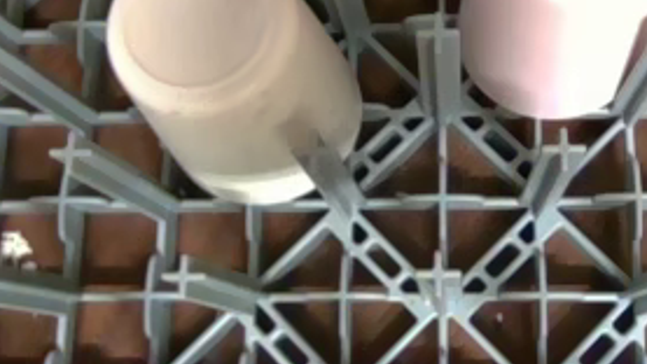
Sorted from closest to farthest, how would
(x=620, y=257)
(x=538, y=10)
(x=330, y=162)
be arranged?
(x=538, y=10) < (x=330, y=162) < (x=620, y=257)

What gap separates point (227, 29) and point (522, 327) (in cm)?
15.8

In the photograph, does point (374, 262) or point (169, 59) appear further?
point (374, 262)

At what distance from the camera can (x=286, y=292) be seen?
29.8 cm

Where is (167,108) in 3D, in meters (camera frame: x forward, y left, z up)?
(0.228, 0.044, 0.021)

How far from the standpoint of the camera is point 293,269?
1.016ft

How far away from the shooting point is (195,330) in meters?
0.312

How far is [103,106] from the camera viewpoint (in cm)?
33.9

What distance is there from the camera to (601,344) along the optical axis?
27.9 cm

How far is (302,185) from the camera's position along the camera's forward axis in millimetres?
292

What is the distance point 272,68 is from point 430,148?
105mm

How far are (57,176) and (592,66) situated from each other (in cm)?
22.6

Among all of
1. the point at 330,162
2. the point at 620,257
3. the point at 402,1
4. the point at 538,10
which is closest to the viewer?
the point at 538,10

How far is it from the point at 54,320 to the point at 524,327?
19.2cm

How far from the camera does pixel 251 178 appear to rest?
0.274 meters

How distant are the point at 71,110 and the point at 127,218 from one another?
49mm

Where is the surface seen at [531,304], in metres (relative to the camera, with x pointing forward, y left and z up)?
(0.288, -0.082, -0.048)

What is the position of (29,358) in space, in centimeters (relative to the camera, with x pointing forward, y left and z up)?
(32.6, 11.9, -7.3)

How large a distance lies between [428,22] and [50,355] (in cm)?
20.0

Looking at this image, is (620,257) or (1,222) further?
(1,222)

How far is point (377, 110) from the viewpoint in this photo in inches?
12.16

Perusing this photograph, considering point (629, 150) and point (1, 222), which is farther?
point (1, 222)

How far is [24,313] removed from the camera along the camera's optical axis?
33.1 cm
